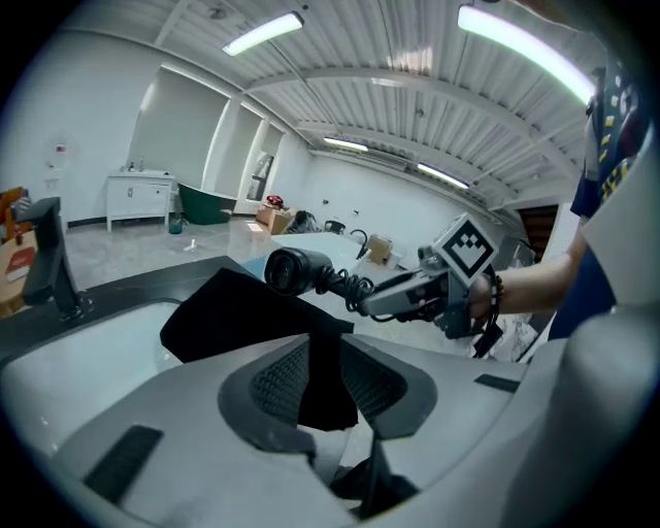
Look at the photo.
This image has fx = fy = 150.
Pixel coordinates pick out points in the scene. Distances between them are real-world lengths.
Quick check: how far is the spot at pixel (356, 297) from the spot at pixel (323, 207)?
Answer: About 5.18 m
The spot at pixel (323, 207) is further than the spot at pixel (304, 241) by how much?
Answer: About 3.53 m
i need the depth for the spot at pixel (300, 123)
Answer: About 3.29 m
